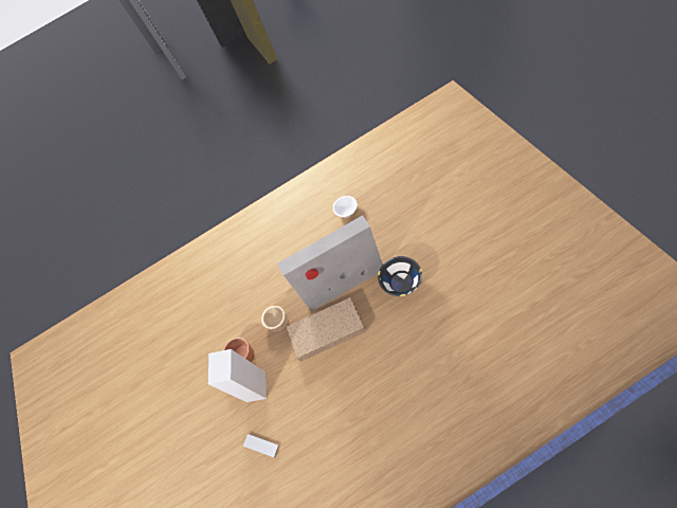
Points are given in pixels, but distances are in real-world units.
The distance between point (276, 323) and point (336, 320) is 16 centimetres.
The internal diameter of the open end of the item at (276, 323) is 5 centimetres.
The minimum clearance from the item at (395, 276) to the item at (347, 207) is 18 centimetres.
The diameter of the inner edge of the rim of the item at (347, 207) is 6 centimetres.
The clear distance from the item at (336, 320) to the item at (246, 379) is 9 centimetres.
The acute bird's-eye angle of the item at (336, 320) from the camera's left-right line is 21 degrees.
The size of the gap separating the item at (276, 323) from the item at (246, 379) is 10 centimetres.
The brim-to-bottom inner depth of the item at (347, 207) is 2 centimetres.
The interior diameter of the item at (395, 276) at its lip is 10 centimetres.
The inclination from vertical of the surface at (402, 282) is 90 degrees.
